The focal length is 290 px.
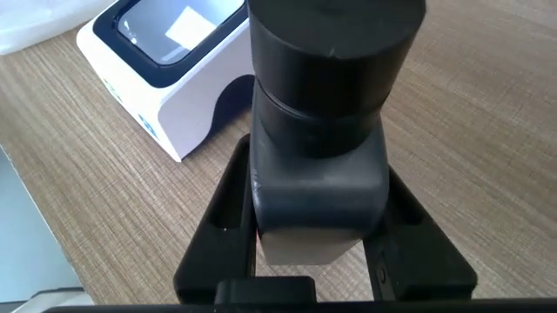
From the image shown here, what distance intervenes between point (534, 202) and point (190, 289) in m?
0.196

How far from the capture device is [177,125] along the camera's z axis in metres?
0.159

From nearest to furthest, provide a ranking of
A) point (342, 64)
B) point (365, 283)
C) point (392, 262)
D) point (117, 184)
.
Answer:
point (342, 64) < point (392, 262) < point (365, 283) < point (117, 184)

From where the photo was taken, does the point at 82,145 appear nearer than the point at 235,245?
No

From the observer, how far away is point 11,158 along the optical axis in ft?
0.660

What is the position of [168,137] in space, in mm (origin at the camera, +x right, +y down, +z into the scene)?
(-62, -10, 160)

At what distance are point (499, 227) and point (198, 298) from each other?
17.0 cm

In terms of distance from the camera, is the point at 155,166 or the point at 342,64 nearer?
the point at 342,64

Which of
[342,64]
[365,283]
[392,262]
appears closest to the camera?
[342,64]

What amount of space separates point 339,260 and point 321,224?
89 millimetres

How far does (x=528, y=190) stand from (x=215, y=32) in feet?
0.668

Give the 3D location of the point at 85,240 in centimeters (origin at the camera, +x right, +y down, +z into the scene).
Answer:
(-11.6, 5.1, 16.9)

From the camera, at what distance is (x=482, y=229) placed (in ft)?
0.519

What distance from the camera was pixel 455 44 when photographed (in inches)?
8.97

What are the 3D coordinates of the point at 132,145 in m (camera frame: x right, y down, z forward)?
(-0.102, -0.007, 0.199)

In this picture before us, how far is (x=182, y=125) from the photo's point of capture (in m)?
0.162

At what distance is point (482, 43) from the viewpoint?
226 millimetres

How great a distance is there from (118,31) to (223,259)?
16.0 cm

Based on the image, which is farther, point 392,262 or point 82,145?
point 82,145

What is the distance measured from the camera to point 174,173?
0.611 feet

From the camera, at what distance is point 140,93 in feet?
0.486

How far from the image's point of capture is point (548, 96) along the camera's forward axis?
0.650 feet

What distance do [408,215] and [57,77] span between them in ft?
0.937
